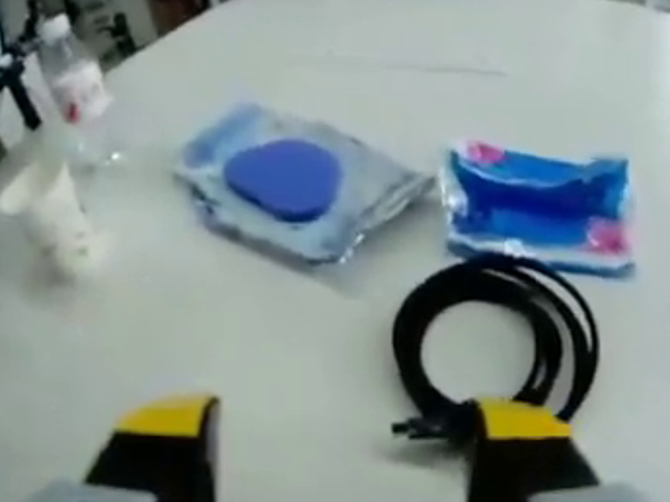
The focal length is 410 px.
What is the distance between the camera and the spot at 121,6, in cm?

334.8 cm

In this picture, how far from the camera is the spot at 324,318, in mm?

231 mm

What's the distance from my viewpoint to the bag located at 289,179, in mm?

305 mm

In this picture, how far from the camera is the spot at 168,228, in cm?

30.7 cm

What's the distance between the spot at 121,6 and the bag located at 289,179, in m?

4.559 m

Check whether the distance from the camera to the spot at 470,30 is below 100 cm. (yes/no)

yes

